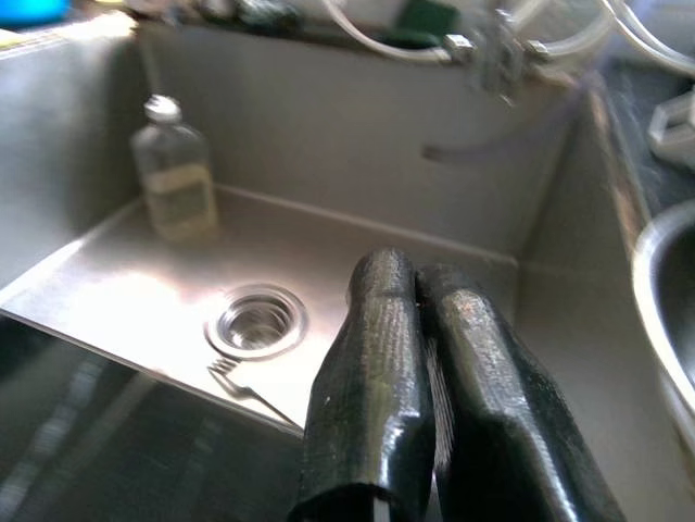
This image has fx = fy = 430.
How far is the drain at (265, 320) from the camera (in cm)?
46.0
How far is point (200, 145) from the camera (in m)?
0.518
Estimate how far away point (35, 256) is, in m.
0.486
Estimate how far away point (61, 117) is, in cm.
47.1
